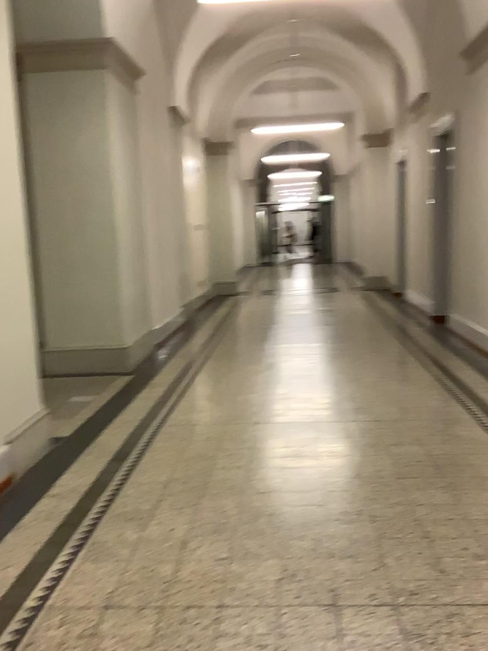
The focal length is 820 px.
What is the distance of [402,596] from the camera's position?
9.28 feet

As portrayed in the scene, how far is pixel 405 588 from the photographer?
2.88 meters

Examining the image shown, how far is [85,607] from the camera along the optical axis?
2.84 m

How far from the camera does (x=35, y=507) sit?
385 cm

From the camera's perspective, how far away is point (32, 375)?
498cm

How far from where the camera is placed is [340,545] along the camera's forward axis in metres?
3.29

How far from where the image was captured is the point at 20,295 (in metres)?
4.81

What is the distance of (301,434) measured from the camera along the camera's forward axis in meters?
4.96

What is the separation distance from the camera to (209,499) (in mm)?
3899
